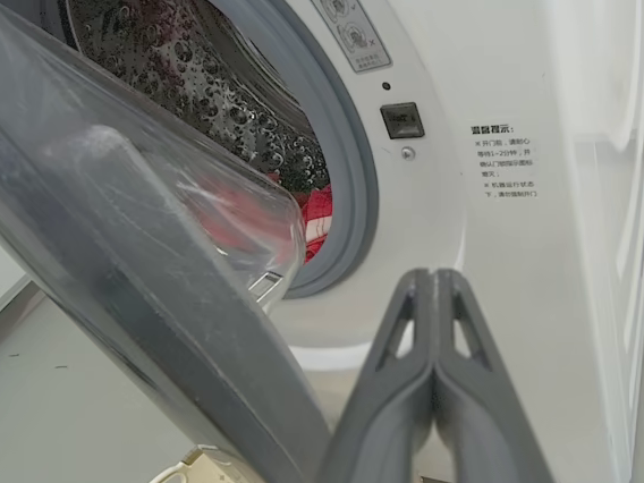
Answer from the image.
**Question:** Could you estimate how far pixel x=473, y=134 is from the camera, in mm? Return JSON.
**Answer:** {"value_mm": 283}

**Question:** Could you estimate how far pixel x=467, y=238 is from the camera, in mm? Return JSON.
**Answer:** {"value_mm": 333}

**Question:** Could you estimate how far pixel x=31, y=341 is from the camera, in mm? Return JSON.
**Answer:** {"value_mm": 1225}

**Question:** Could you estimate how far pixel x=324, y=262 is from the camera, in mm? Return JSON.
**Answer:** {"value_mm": 421}

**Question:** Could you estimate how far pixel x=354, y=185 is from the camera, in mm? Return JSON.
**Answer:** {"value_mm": 353}

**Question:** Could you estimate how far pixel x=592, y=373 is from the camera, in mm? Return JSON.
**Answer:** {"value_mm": 357}

